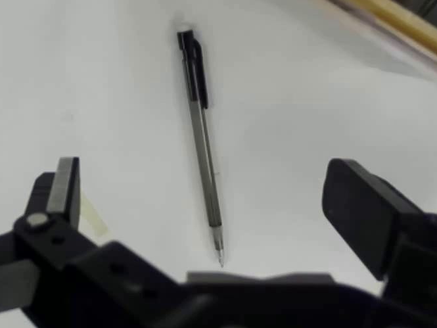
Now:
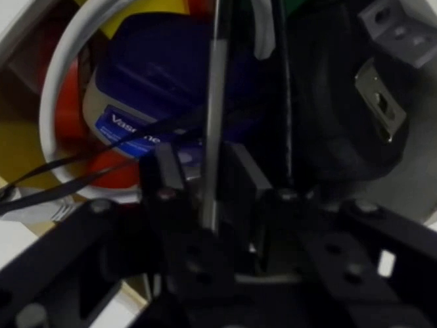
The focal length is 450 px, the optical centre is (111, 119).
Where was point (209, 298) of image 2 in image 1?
on the gripper
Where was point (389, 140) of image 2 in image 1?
out of view
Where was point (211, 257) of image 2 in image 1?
on the gripper
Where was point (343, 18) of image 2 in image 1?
out of view
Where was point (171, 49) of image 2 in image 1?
out of view
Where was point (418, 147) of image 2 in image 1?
out of view
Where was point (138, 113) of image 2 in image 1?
out of view
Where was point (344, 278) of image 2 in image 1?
on the gripper
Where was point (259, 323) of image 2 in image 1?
on the gripper
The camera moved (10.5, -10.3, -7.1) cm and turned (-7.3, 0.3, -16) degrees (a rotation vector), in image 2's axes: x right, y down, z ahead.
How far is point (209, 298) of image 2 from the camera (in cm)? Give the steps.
In image 1: it moves with the camera, so can't triangulate
Estimated depth ≈ 8.1 cm
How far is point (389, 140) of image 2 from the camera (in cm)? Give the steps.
In image 1: out of view, so can't triangulate
Estimated depth ≈ 18.5 cm
